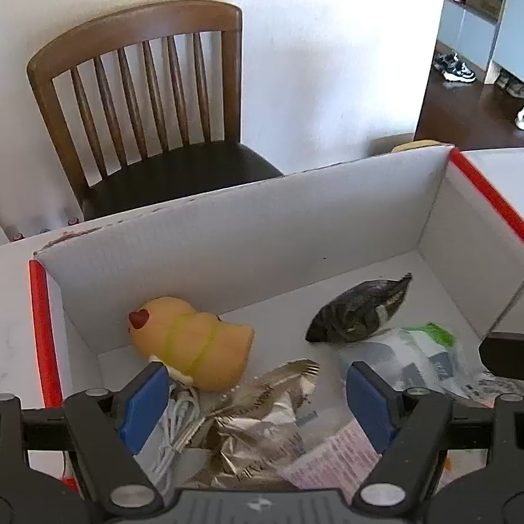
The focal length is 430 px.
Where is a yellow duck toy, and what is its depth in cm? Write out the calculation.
Location: (195, 339)
Edges: (128, 320), (246, 365)
Apparent size = √((246 - 128)² + (365 - 320)²) = 126 px
Physical size ≈ 7.4 cm
Distance = focal length · physical size / apparent size = 430 · 7.4 / 126 = 25.3 cm
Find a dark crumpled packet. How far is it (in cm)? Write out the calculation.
Location: (360, 311)
Edges: (347, 289), (375, 334)
Apparent size = √((375 - 347)² + (334 - 289)²) = 53 px
Physical size ≈ 3.2 cm
Distance = focal length · physical size / apparent size = 430 · 3.2 / 53 = 26.0 cm
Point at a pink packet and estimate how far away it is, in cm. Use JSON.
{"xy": [337, 459], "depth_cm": 17.9}
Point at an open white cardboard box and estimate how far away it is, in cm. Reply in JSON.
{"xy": [263, 231], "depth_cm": 25.7}
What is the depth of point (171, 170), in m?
0.924
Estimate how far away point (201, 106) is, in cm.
91.6
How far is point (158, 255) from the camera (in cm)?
23.7
